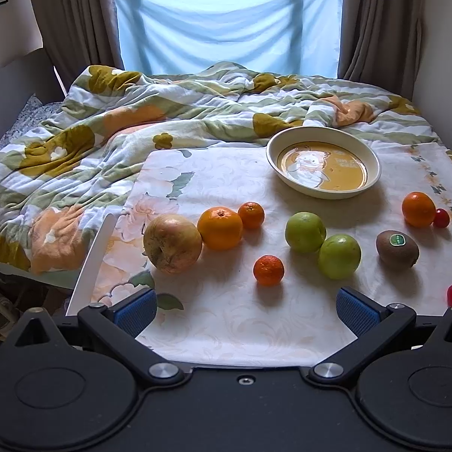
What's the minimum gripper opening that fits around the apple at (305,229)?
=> 0.051m.
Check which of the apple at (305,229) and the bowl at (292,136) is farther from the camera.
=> The bowl.
